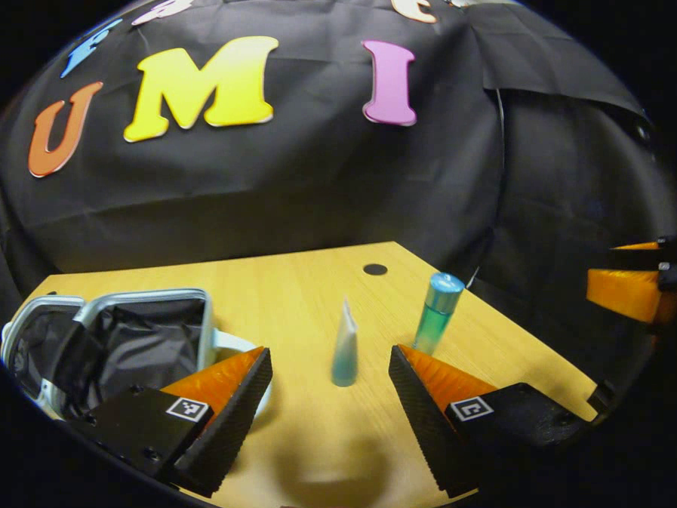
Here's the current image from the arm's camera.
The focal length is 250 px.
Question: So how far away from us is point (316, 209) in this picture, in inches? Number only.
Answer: 21.7

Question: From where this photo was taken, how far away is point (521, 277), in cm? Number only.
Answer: 59.8

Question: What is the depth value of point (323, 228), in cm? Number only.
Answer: 58.2

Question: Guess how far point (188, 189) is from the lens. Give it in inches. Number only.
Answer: 16.8

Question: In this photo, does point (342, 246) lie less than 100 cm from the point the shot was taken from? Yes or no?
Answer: yes

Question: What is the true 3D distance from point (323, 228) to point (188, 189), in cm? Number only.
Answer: 33.7

